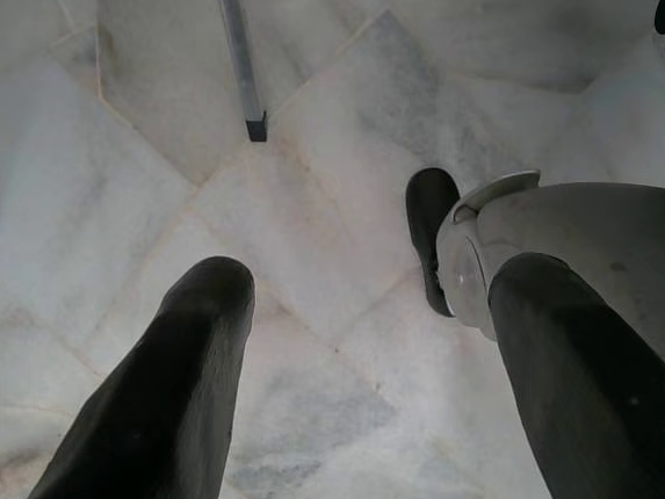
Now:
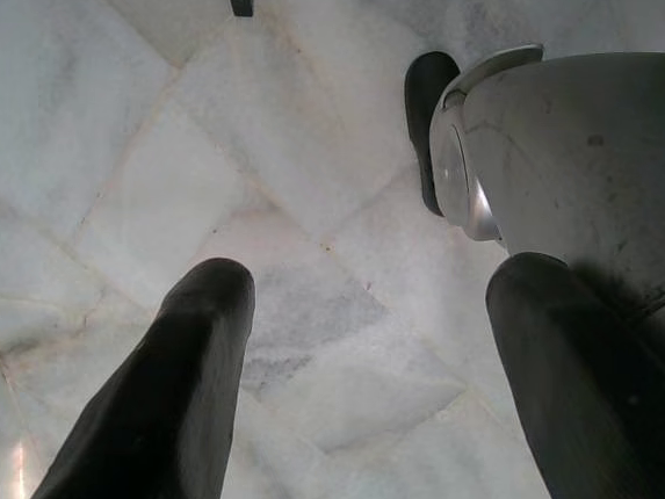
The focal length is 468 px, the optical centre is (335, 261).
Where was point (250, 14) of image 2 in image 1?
[264, 140]
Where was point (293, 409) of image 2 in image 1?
out of view
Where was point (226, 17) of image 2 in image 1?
[243, 143]
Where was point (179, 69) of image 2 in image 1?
[198, 186]
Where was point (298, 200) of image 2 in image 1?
[308, 303]
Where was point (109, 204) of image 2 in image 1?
[125, 311]
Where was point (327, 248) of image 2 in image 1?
[336, 350]
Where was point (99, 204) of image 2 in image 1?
[114, 311]
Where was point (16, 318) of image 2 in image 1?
[20, 428]
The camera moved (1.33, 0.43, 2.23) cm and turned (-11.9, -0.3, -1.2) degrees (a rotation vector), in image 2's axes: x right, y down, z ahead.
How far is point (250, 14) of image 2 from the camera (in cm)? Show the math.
Same point in image 1: (264, 140)
Lens distortion: small
Corrected for the turn = (264, 140) rotated by (11.9, 0.3, 1.2) degrees = (265, 27)
Parallax in x = 265 - 250 = 15 px
Pixels from centre = 265 - 335 = -70 px
Depth = (focal length · move right - pixels from centre · move ahead) / parallax = (468 · 1.33 - (-70) · 2.23) / 15 = (622.44 - (-156.1)) / 15 = 778.54 / 15 = 51.9 cm
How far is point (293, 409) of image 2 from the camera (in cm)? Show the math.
Same point in image 1: out of view, so can't triangulate
Depth by eye ≈ 69.2 cm
